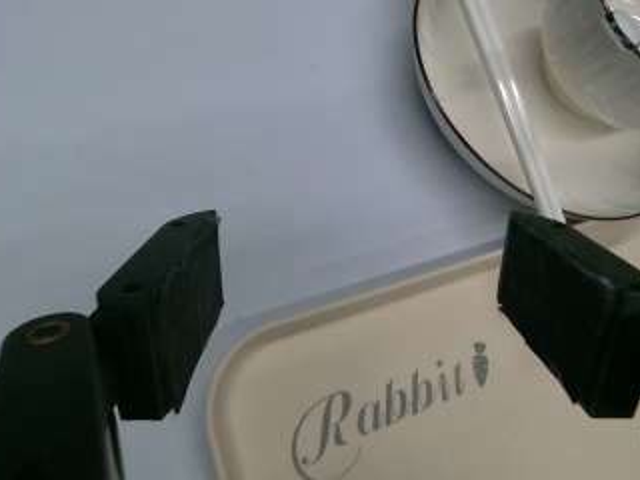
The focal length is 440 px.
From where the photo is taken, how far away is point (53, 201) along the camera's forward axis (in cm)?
18.6

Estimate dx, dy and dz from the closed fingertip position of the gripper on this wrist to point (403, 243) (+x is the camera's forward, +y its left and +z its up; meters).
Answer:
(0.106, -0.028, 0.001)

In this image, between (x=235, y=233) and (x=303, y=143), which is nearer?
(x=235, y=233)

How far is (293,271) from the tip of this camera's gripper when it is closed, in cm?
9.4

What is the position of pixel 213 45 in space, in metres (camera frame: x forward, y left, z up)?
(0.226, 0.055, 0.101)

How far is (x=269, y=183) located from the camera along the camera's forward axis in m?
0.211

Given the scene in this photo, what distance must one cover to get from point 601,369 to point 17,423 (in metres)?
0.089

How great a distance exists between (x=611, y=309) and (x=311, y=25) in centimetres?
22.3

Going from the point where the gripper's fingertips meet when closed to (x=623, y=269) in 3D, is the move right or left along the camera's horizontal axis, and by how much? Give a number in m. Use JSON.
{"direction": "right", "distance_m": 0.042}

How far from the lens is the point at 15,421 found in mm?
54

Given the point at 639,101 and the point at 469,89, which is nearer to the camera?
the point at 639,101

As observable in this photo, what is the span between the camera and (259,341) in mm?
180

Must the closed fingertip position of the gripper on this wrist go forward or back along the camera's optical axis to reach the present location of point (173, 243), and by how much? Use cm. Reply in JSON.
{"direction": "back", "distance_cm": 2.3}

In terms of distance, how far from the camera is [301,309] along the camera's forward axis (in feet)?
0.643

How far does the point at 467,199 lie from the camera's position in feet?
0.761

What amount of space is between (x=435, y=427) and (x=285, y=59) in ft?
0.648

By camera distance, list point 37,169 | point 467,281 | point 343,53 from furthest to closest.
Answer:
point 343,53 → point 467,281 → point 37,169

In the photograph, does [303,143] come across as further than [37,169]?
Yes

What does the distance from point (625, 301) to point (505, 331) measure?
150 millimetres

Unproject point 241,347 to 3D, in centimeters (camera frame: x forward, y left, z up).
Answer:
(17.3, 3.1, -4.2)

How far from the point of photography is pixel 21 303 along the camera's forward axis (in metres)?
0.171

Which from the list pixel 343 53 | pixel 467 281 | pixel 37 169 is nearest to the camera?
pixel 37 169

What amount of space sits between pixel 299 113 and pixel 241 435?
15.4cm

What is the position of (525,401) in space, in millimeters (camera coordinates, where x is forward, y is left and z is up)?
(203, -98, -77)

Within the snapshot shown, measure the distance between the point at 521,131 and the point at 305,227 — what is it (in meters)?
0.115

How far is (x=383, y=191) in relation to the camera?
223mm

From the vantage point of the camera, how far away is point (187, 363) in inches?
3.31
